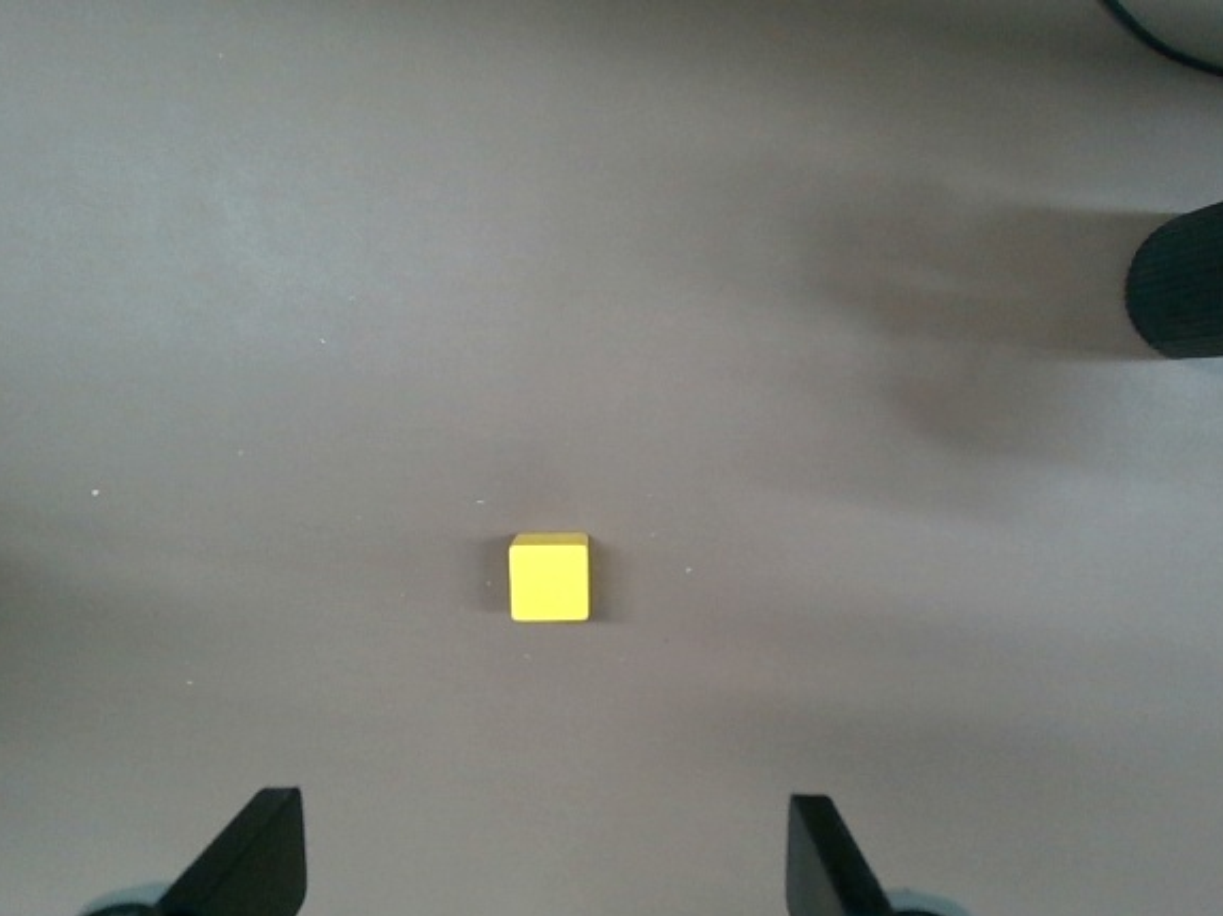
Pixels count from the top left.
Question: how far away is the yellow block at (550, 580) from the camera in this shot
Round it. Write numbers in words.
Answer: twenty inches

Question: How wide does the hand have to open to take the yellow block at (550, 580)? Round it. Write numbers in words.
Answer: two inches

